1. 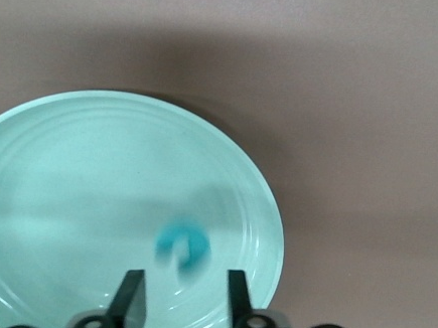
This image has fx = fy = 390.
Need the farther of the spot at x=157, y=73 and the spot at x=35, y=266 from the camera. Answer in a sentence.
The spot at x=35, y=266 is the farther one.
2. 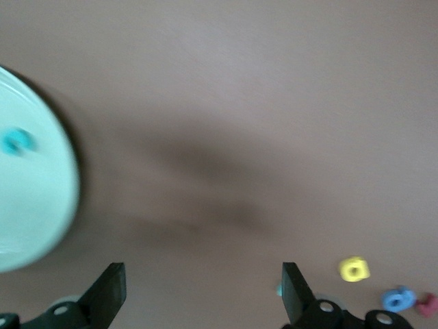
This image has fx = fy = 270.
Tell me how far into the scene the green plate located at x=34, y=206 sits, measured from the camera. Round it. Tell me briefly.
Approximately 25 cm.
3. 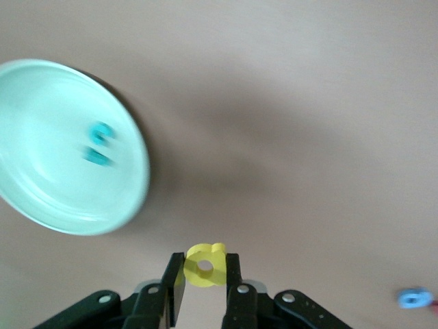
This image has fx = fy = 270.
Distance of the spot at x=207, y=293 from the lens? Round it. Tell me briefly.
Looks like 37 cm.
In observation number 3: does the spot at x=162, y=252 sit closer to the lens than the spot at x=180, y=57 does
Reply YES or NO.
NO.
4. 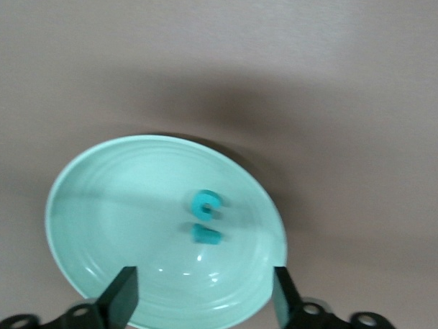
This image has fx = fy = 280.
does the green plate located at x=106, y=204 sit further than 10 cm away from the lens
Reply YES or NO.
YES.
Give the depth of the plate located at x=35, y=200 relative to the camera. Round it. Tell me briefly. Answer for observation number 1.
23 cm or so.
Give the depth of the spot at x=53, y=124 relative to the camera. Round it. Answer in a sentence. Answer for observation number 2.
It's 22 cm away.
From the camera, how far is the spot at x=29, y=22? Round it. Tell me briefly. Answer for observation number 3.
26 cm or so.
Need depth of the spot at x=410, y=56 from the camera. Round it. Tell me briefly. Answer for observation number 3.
24 cm or so.
